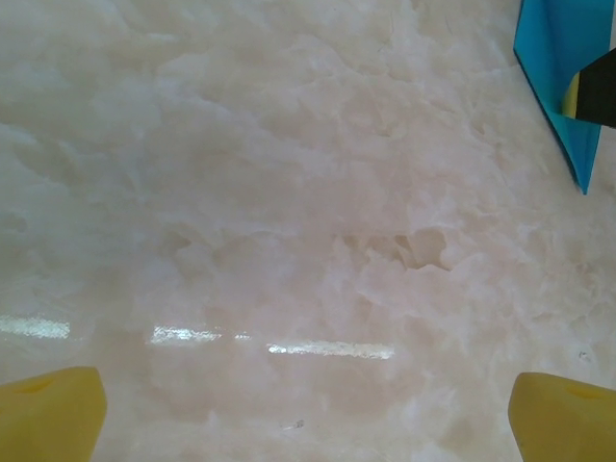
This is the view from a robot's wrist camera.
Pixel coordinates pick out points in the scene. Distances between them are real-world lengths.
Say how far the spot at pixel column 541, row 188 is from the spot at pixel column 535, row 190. ~0.3 inches
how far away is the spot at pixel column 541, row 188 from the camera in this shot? Maybe 12.5 inches.
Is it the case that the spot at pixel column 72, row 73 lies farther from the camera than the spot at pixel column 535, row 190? No
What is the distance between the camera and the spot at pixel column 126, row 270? 7.3 inches.
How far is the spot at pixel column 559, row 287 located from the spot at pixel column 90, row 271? It's about 12.3 inches.
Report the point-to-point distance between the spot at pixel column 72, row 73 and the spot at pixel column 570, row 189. roughly 14.0 inches
